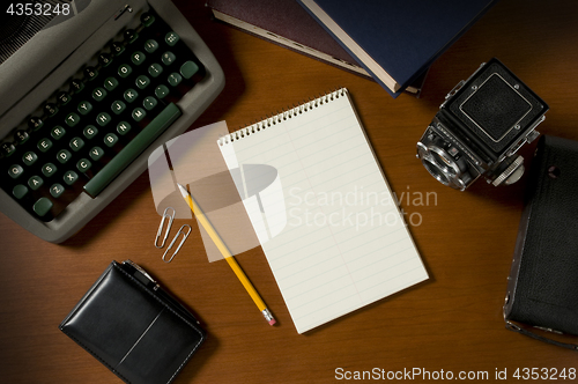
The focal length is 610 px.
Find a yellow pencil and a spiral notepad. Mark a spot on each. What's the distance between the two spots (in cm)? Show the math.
Yellow pencil: at (227, 255), depth ≈ 65.3 cm
Spiral notepad: at (323, 211), depth ≈ 65.9 cm
Difference across the image ≈ 11.4 cm
Depth difference = 65.9 - 65.3 = 0.6 cm
Straight-line distance = sqrt(difference across the image^2 + depth difference^2) = sqrt(11.4^2 + 0.6^2) = 11.4 cm
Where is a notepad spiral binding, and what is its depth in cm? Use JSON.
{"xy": [281, 117], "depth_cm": 67.0}
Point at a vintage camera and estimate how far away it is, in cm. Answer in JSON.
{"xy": [482, 128], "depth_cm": 55.5}
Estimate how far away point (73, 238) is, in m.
0.659
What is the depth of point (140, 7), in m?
0.622
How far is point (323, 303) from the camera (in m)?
0.646
